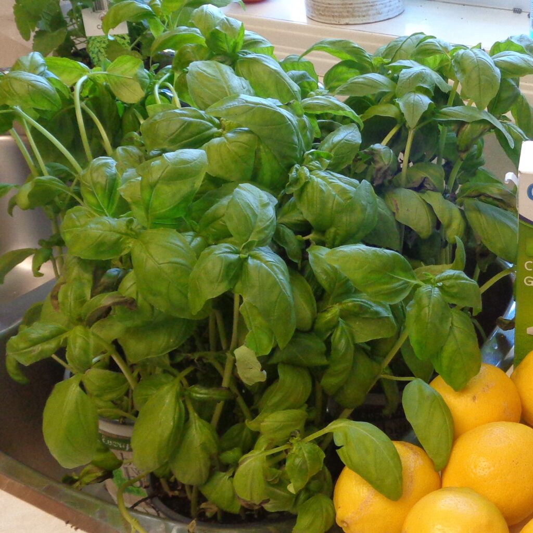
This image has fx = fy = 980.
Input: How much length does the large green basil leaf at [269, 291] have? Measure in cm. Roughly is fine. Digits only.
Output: 7
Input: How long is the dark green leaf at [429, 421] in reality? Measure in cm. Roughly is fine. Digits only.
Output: 7
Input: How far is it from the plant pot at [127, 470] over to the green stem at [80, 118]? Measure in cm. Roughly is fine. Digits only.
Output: 33
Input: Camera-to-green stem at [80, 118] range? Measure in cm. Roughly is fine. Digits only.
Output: 85
